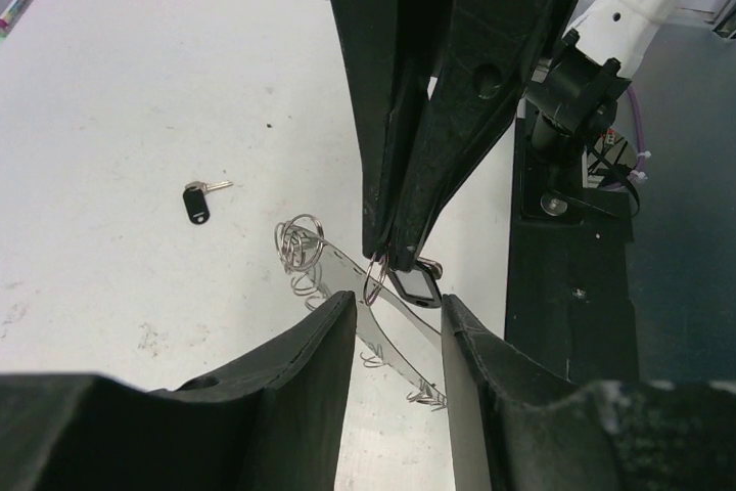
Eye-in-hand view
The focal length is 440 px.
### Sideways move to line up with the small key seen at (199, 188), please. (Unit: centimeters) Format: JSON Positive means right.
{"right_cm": -24.3}

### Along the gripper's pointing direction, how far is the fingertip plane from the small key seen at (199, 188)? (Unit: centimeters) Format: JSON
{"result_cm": 29.1}

